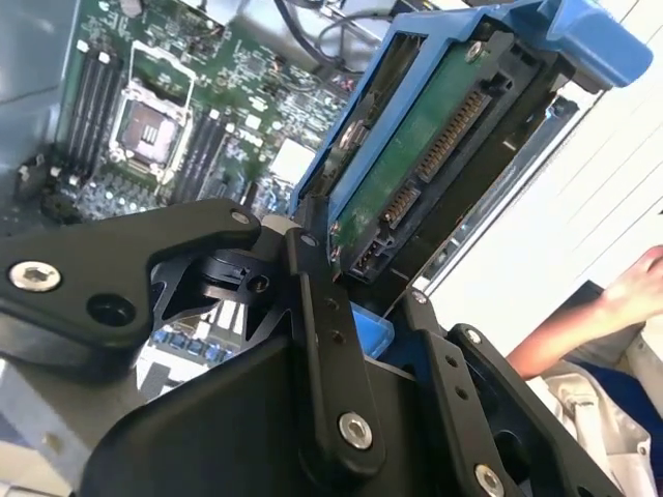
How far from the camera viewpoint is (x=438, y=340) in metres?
0.10

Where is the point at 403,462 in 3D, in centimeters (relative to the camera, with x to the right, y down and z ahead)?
(1.3, 3.9, 7.4)

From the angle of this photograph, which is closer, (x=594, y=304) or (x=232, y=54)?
(x=232, y=54)

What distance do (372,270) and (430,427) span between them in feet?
0.16

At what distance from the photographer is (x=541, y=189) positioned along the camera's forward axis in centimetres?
53.9

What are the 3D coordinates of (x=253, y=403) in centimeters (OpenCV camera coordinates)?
(-1.3, 2.7, 7.1)

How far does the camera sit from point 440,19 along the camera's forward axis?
12.9cm

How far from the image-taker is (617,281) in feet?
2.60

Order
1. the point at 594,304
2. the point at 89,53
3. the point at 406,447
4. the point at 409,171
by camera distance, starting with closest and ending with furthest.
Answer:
the point at 406,447
the point at 409,171
the point at 89,53
the point at 594,304

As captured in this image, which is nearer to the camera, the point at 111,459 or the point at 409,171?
the point at 111,459

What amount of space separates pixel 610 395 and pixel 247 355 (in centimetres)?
118.3

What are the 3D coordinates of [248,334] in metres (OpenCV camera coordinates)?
(-0.021, 0.023, 0.108)

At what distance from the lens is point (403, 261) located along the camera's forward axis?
11.7 centimetres

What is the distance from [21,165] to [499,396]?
52.2cm

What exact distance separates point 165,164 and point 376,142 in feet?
1.36

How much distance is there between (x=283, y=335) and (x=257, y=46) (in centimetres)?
41.5

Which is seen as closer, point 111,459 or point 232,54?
point 111,459

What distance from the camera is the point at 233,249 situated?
10.6 cm

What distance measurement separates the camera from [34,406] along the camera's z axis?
62 millimetres

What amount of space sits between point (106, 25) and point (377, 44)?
282mm

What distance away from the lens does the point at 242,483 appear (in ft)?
0.19

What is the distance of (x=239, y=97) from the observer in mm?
452

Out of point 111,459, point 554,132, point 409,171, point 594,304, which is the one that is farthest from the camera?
point 594,304
